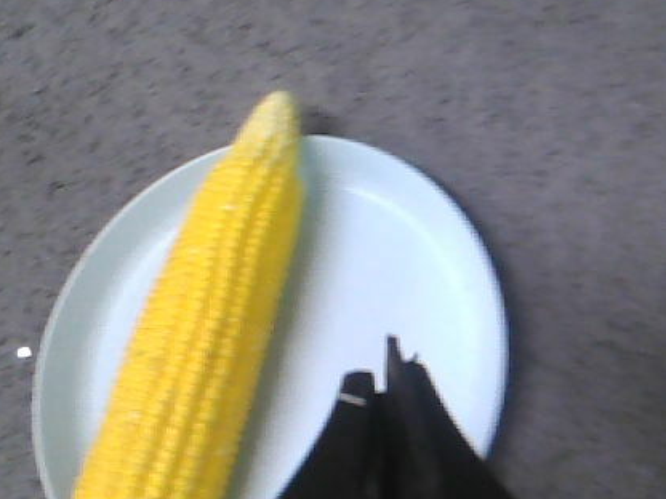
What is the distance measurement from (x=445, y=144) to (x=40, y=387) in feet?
0.623

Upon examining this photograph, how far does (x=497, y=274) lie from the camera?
12.04 inches

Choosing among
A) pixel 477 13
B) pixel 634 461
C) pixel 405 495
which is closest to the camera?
pixel 405 495

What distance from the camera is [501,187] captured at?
316 millimetres

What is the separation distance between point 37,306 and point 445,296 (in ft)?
0.598

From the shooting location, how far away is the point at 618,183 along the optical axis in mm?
305

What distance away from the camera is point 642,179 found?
0.303m

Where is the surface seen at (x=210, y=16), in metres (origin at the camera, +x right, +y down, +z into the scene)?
(-0.059, -0.113, 0.383)

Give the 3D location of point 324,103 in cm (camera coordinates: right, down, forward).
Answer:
(-0.4, -6.6, 35.0)

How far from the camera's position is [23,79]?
40.0cm

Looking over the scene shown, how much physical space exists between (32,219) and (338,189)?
148mm

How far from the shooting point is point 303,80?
357mm

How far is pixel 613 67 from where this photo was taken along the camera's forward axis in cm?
32.0

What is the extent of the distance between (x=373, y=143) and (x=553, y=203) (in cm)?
8.0

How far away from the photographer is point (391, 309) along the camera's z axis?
31.0cm

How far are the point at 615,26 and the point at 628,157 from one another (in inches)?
2.40

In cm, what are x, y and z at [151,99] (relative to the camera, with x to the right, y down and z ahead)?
(-8.6, -7.1, 37.6)

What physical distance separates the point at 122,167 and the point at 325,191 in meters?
0.103

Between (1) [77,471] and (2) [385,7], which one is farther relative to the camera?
(2) [385,7]

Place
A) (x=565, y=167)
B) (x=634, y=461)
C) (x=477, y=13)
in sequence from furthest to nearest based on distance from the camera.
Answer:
1. (x=477, y=13)
2. (x=565, y=167)
3. (x=634, y=461)

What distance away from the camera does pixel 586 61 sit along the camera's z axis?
324mm

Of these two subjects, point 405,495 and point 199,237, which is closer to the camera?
point 405,495

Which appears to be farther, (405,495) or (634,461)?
(634,461)
